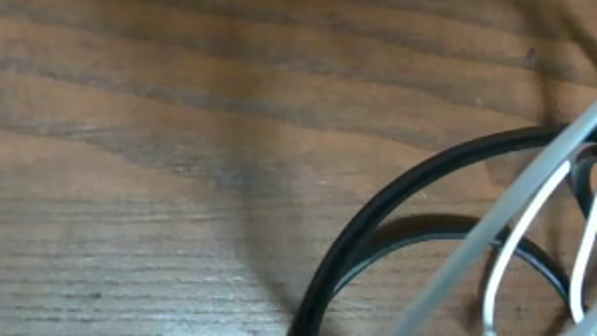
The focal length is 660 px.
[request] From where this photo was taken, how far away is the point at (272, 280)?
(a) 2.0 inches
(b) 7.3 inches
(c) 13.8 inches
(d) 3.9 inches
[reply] b
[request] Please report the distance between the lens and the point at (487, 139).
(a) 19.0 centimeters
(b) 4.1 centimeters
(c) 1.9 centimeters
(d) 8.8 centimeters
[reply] a
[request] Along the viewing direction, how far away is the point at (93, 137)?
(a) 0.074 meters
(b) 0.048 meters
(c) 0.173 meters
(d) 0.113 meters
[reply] c
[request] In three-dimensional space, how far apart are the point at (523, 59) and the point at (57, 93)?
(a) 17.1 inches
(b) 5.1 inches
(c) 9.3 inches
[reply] b
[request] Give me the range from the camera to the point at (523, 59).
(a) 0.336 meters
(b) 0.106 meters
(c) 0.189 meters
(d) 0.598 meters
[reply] c
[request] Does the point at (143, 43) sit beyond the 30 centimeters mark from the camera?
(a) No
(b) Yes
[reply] a
